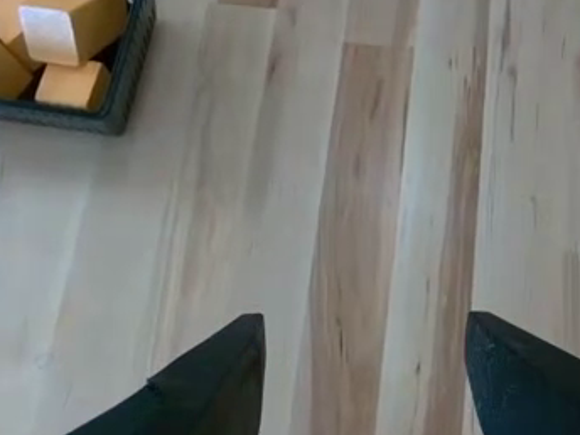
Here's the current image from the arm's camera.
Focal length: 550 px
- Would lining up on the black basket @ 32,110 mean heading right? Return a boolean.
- false
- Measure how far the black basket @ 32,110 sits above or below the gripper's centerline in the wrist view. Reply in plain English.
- 1.0 inches up in the tool frame.
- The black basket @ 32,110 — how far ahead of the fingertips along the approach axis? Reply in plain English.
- Close to 7.5 inches.
